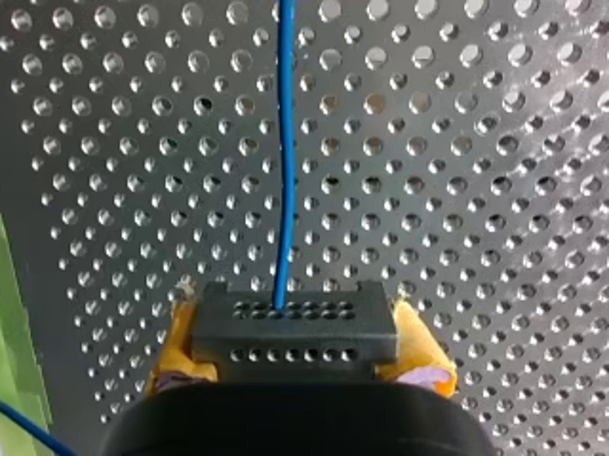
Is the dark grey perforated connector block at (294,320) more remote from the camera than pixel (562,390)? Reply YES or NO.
NO.

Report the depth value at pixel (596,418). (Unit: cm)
It's 34.0 centimetres away.

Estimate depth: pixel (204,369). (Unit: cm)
Around 11.5 centimetres.

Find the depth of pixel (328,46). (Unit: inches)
Close to 10.0 inches.

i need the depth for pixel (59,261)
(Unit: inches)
12.6 inches from the camera.

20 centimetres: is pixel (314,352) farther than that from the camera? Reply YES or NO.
NO.

